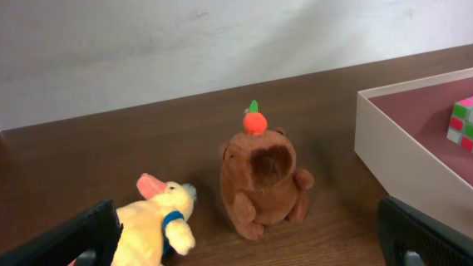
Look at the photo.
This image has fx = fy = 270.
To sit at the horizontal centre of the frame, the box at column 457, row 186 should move left.
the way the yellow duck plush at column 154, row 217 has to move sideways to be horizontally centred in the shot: right.
